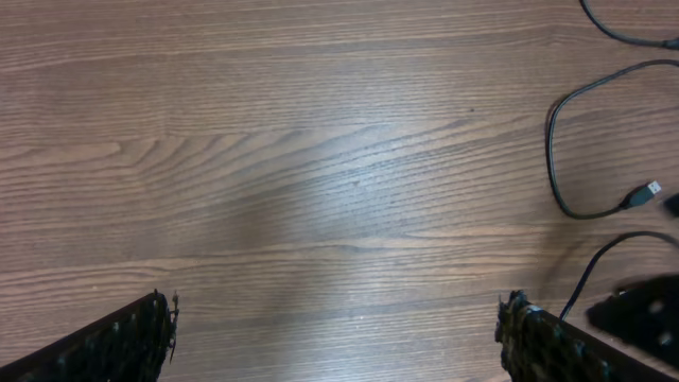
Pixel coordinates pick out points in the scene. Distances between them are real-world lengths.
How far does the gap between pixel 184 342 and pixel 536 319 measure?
36.0 centimetres

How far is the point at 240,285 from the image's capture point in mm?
356

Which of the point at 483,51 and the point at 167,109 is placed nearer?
the point at 167,109

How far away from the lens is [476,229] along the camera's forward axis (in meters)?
0.378

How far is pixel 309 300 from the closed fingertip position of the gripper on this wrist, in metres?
0.280

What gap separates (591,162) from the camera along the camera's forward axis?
39.1 cm

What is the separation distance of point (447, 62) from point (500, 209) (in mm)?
174

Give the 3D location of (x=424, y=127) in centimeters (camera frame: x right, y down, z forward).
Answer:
(9.2, -7.0, 37.7)

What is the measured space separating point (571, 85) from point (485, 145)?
127mm

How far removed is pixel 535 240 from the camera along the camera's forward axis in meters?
0.383

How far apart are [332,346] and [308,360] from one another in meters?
0.029

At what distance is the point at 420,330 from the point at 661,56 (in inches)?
16.73

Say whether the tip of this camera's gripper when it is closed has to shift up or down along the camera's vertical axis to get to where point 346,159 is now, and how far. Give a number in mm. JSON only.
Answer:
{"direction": "up", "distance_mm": 68}

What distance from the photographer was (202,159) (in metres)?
0.357

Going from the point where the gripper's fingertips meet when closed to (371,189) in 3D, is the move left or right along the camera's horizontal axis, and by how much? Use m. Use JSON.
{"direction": "right", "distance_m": 0.034}

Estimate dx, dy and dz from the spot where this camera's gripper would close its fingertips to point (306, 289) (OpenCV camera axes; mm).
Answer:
(-36, 68, 266)

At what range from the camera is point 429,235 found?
14.72 inches

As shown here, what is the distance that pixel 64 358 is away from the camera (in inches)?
2.40

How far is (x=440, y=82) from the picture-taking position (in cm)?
38.0

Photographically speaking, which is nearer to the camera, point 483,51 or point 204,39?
point 204,39

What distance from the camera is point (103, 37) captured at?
35.4 cm

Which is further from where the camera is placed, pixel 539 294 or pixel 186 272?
pixel 539 294

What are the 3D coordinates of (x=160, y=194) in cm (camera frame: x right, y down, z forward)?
(-18.5, 0.3, 35.3)

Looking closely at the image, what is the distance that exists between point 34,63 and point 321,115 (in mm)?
297

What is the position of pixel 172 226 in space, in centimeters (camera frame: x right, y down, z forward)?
(-17.3, 3.6, 35.3)
